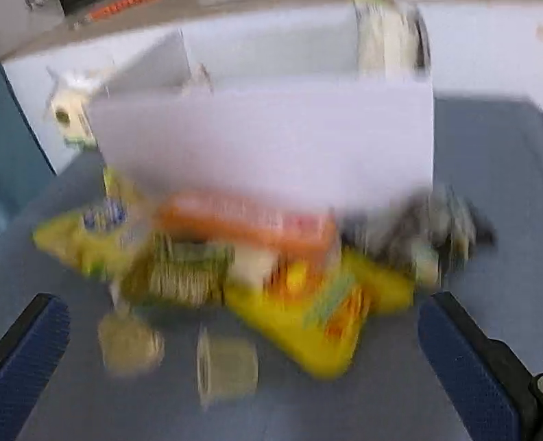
[INFO] the spot at column 175, row 99 range from camera: 11.8 in
[INFO] the spot at column 450, row 209 range from camera: 10.0 in
[INFO] the spot at column 188, row 280 range from camera: 10.8 in
[INFO] the spot at column 188, row 84 range from camera: 19.5 in
[INFO] the spot at column 533, row 37 range from camera: 15.5 in
[INFO] the spot at column 510, row 283 range from camera: 10.2 in
